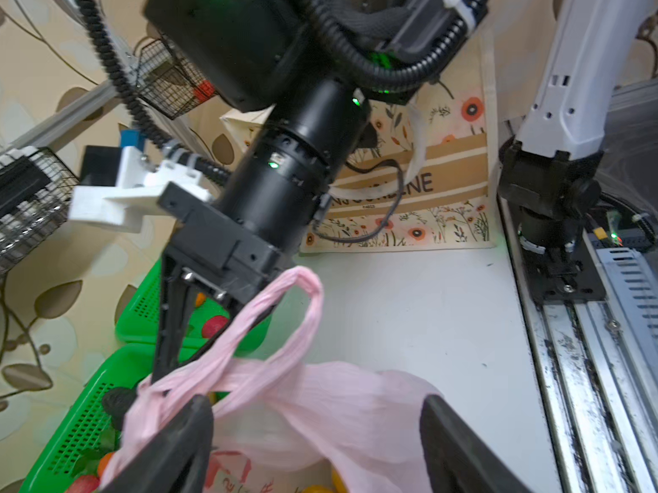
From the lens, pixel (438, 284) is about 17.6 inches away.
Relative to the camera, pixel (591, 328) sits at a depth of 13.1 inches.
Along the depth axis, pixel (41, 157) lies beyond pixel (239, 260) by 10.3 inches.
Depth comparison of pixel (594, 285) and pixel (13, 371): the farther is pixel (13, 371).
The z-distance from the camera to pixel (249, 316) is 4.7 inches.
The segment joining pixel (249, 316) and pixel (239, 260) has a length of 0.9 inches.
